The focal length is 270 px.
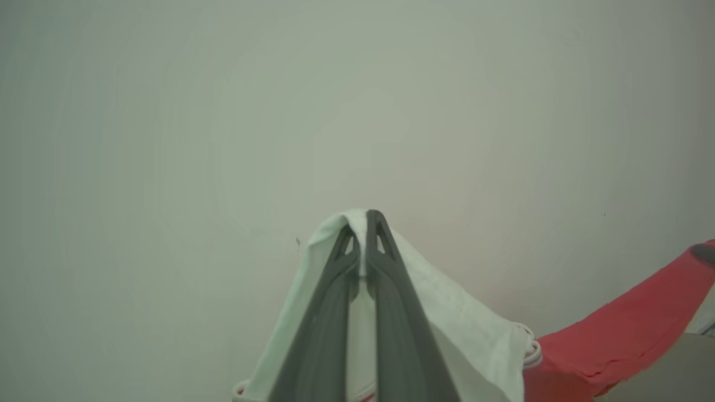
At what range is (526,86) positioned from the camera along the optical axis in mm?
402

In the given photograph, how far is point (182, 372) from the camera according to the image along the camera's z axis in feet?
0.91

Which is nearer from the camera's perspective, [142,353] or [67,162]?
[67,162]

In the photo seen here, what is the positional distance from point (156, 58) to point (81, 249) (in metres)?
0.19

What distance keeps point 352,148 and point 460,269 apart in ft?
0.77

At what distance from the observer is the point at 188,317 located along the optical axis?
0.902 ft

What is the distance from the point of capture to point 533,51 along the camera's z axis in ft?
1.29

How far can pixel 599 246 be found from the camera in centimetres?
51.4

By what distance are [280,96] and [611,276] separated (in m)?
0.70

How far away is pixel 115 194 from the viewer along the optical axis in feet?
0.80

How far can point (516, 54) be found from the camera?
0.38 meters

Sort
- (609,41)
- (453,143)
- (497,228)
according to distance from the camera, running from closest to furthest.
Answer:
(453,143)
(497,228)
(609,41)

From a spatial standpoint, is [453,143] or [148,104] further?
[453,143]

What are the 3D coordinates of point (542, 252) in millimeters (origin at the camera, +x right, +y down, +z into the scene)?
(308, 67, 451)

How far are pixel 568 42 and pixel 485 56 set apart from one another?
18.2 cm

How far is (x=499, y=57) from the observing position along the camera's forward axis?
14.72 inches

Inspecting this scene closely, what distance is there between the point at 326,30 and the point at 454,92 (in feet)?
0.59

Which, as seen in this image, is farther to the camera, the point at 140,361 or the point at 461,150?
the point at 461,150

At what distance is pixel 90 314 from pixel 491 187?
1.632 ft

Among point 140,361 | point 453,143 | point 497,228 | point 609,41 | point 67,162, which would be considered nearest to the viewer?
point 67,162

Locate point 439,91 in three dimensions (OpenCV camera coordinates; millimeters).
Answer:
(103, -159, 349)

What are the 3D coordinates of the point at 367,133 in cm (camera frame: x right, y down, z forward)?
(0.8, -9.6, 32.1)

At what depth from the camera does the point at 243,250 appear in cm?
28.7
